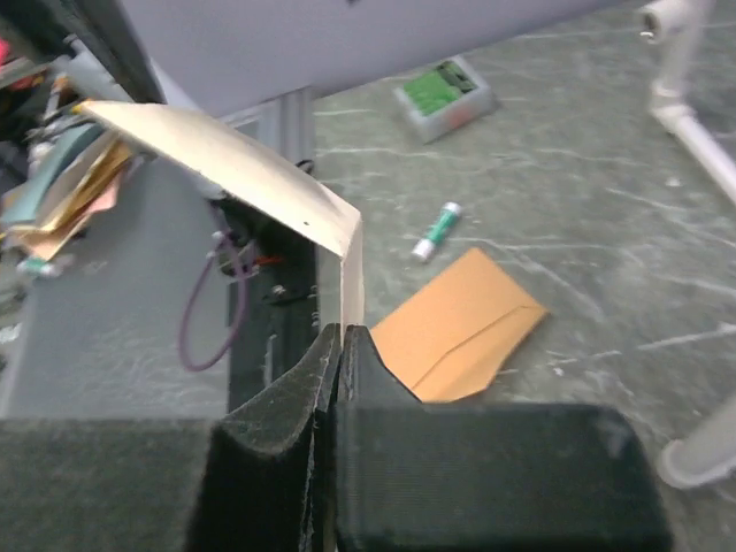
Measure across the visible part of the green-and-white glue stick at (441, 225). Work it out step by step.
Actual size ≈ 8.5 cm
Edge pixels: (418, 258), (457, 203)
Size in pixels = sqrt((457 - 418)^2 + (258 - 203)^2) = 67 px
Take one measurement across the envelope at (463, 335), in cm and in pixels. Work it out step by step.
Actual size ≈ 12.9 cm
Edge pixels: (419, 291), (498, 370)
Size in pixels = sqrt((498 - 419)^2 + (370 - 291)^2) = 112 px
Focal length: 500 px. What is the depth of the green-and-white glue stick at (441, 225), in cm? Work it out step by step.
Distance = focal length * actual size / size in pixels = 500 * 8.5 / 67 = 63.4 cm
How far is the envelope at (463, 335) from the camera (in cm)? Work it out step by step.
Distance = focal length * actual size / size in pixels = 500 * 12.9 / 112 = 57.6 cm
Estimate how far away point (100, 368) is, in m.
0.69
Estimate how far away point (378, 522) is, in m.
0.03
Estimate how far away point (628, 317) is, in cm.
50.9
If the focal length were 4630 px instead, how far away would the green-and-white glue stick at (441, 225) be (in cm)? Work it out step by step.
Distance = focal length * actual size / size in pixels = 4630 * 8.5 / 67 = 587.4 cm
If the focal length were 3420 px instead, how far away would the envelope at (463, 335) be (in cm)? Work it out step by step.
Distance = focal length * actual size / size in pixels = 3420 * 12.9 / 112 = 393.9 cm
